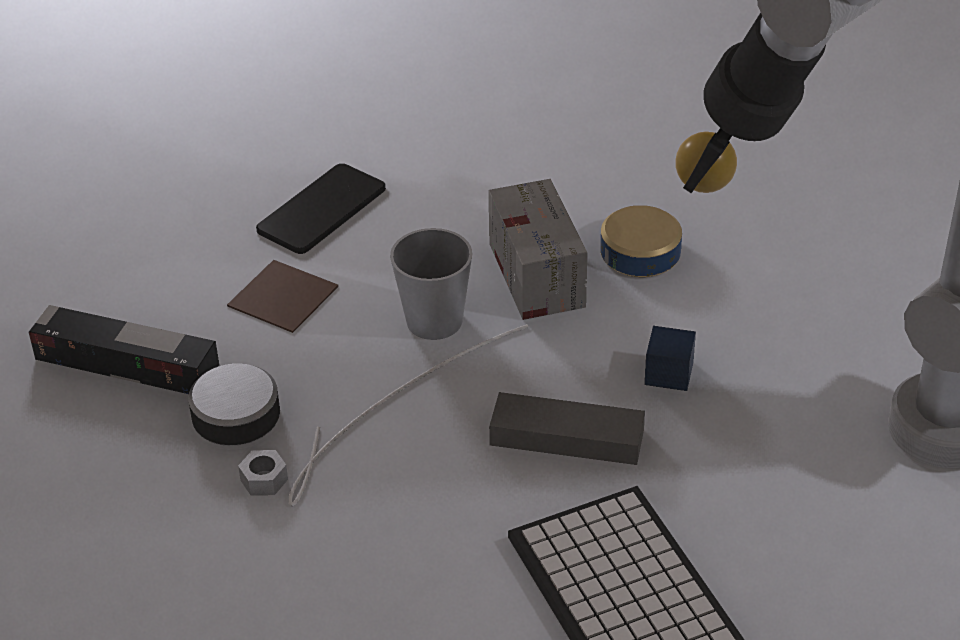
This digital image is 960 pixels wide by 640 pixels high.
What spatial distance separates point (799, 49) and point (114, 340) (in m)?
0.717

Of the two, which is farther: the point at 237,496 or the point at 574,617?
the point at 237,496

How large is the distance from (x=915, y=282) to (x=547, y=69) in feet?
1.791

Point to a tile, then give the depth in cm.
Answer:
(282,296), 188.6 cm

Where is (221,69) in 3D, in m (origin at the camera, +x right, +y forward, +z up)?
(-0.313, 2.204, 0.303)

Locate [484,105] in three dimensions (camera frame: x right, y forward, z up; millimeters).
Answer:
(5, 2138, 252)

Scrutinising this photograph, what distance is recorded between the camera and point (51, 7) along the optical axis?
2316mm

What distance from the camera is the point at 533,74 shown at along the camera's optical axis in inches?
85.96

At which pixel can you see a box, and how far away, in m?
(537, 249), 1.822 m

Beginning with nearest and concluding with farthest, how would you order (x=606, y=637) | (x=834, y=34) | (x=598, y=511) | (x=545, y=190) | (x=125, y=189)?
(x=606, y=637)
(x=598, y=511)
(x=545, y=190)
(x=125, y=189)
(x=834, y=34)

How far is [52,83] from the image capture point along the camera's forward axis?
86.19 inches

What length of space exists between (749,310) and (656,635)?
17.59 inches

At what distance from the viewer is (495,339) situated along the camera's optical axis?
1832 millimetres

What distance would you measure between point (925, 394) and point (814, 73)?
0.615m

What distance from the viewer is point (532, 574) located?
1.597 metres

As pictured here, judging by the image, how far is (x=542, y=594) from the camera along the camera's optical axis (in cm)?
158.6

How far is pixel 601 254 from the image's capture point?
192.1cm

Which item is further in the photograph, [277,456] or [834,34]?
[834,34]

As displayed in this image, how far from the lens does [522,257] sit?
5.950 feet
